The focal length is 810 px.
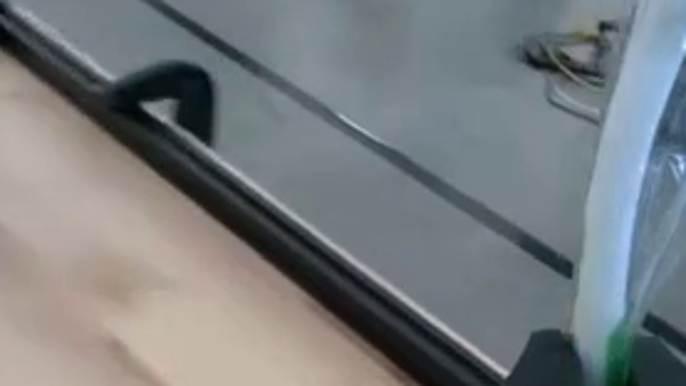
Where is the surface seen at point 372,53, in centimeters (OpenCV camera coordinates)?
(12.6, -53.0, 313.6)

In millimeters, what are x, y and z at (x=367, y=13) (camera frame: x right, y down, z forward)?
(120, -756, 3494)

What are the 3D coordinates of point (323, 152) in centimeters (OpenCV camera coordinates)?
(-4.5, -11.8, 243.2)

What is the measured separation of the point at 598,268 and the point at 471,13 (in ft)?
12.453

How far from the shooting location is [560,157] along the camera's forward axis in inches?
104.52

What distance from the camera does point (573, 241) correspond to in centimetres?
221.3

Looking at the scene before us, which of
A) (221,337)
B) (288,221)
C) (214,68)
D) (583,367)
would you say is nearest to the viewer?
(583,367)

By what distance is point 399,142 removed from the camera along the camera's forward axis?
2.557 meters

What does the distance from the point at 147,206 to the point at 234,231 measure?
0.173 feet

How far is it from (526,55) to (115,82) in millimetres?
3073

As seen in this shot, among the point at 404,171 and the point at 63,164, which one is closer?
the point at 63,164

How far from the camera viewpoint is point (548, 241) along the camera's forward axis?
219.3 centimetres

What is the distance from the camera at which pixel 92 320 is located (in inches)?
16.25

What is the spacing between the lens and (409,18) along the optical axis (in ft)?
11.683

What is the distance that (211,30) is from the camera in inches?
119.96

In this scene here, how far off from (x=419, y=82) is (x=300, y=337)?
8.605 feet

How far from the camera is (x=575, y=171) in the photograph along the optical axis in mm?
2580

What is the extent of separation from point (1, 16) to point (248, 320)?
0.347 meters

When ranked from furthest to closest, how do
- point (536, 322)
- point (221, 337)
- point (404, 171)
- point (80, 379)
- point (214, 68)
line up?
1. point (214, 68)
2. point (404, 171)
3. point (536, 322)
4. point (221, 337)
5. point (80, 379)

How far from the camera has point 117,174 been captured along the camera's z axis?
525 millimetres

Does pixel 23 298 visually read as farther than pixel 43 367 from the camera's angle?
Yes

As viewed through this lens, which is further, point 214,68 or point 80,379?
point 214,68

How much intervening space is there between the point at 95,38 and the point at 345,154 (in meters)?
0.955
